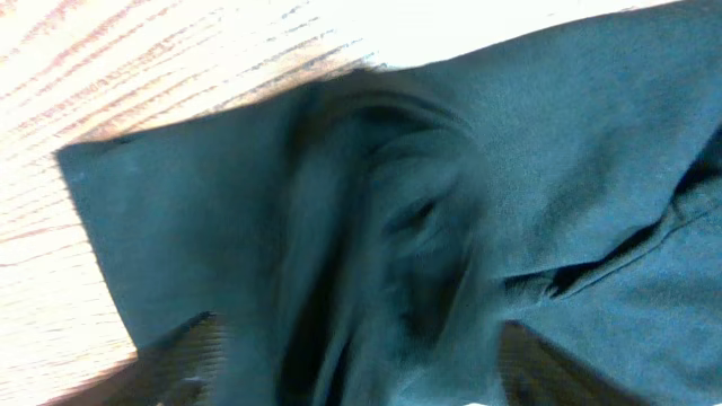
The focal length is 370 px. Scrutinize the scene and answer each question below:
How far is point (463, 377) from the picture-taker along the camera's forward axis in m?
0.196

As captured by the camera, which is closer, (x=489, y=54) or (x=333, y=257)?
(x=489, y=54)

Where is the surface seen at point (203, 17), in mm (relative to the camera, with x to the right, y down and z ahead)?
(-66, -78, 151)

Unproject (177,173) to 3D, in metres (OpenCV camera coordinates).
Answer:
(-0.088, -0.015, 0.174)

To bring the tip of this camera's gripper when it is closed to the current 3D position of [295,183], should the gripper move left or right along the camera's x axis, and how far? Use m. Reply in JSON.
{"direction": "left", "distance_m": 0.030}

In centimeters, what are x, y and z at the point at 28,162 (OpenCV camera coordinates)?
(-15.9, -1.9, 17.3)

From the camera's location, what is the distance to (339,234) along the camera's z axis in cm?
17.5

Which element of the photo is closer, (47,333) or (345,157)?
(345,157)

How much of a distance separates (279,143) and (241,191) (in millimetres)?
30

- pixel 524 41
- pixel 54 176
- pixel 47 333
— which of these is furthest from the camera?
pixel 47 333

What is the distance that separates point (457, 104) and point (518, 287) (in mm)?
93

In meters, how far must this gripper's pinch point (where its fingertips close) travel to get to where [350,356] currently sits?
0.111

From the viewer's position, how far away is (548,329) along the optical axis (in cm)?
19.2

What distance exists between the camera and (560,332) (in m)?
0.192

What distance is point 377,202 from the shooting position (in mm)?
169

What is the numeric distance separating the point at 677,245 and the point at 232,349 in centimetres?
22.0

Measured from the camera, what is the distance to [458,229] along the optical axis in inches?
6.85

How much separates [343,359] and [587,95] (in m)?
0.174

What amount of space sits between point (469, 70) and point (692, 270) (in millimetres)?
138

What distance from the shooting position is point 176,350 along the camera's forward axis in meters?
0.073

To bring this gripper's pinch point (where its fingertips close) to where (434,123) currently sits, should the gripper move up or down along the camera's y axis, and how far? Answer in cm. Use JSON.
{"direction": "up", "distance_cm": 6.9}

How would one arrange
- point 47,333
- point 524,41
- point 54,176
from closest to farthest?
point 524,41 → point 54,176 → point 47,333

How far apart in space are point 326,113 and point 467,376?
6.09 inches

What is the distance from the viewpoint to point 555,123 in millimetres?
164

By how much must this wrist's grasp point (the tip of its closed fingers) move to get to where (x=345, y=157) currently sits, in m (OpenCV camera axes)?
(-0.006, -0.055, 0.070)

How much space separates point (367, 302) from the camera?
0.185 metres

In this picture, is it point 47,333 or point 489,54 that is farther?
point 47,333
